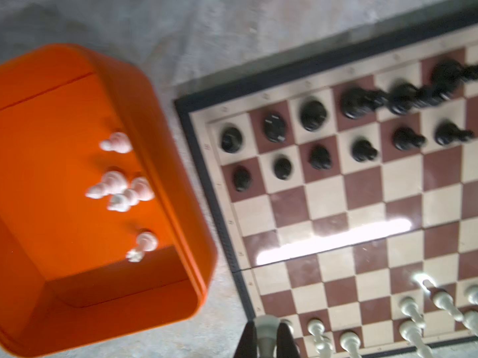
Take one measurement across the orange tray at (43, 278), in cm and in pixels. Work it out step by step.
Actual size ~ 18.8 cm
Opposite edges: (28, 54), (100, 340)
Size in the image = sqrt((100 - 28)**2 + (340 - 54)**2) = 295 px
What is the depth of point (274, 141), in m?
0.168
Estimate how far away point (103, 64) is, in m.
0.127
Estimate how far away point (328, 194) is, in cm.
18.5
